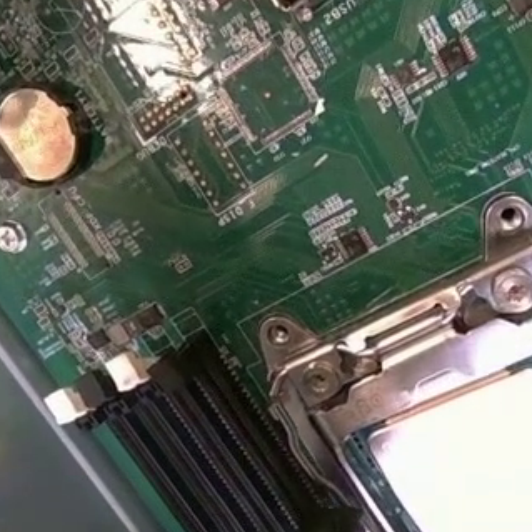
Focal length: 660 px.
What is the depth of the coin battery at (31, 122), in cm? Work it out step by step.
Real size ≈ 2.0 cm
Opposite edges: (13, 92), (65, 176)
Apparent size = √((65 - 13)² + (176 - 92)²) = 99 px
Distance from the camera = focal length × real size / apparent size = 660 × 2.0 / 99 = 13.3 cm
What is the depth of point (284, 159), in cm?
13.7
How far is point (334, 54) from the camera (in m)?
0.126
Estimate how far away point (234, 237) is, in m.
0.146
